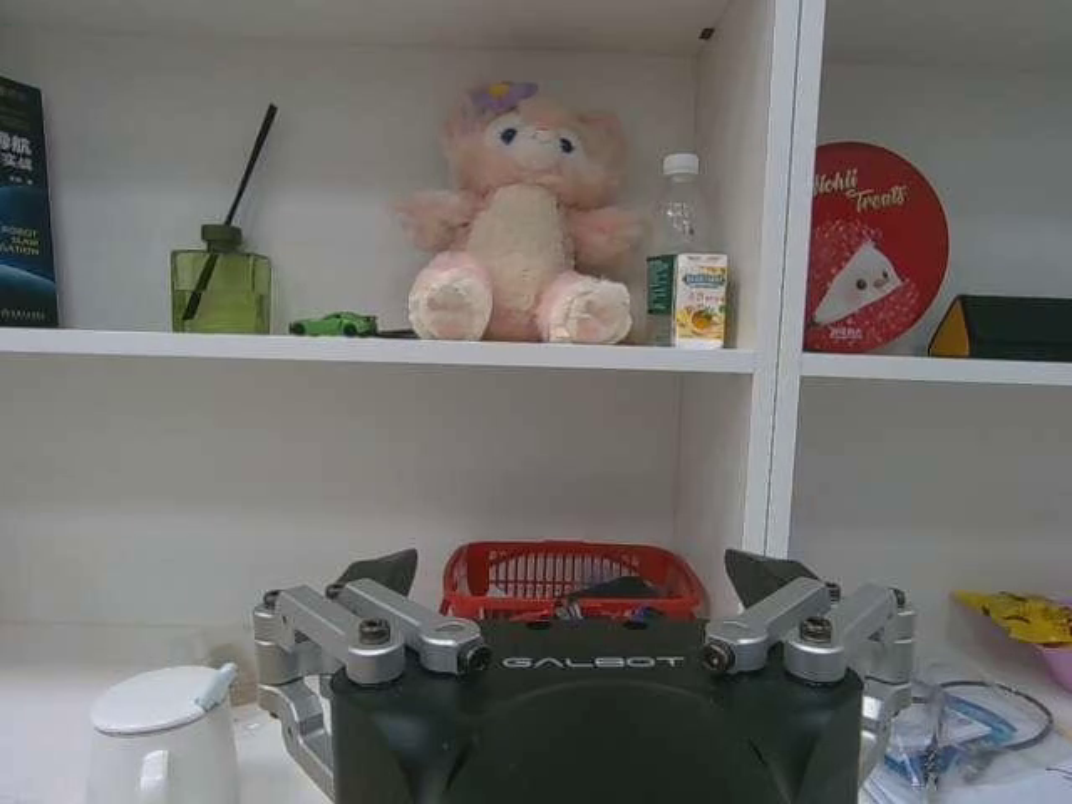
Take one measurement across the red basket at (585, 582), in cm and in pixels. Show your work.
Physical size ≈ 25.5 cm
Edge pixels: (443, 582), (700, 582)
Apparent size = 700 - 443 = 257 px
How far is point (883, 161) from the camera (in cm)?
67.0
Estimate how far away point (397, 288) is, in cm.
74.4
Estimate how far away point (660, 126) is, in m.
0.728
